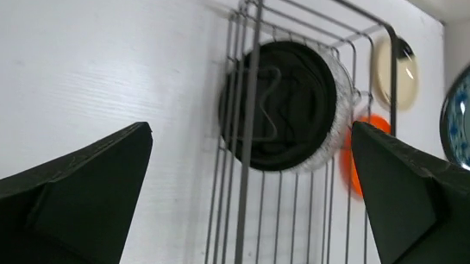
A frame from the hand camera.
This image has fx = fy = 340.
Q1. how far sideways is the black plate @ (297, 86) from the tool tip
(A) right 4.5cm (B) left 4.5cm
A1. A

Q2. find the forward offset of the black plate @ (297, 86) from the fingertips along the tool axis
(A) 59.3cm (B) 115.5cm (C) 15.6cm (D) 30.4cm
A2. C

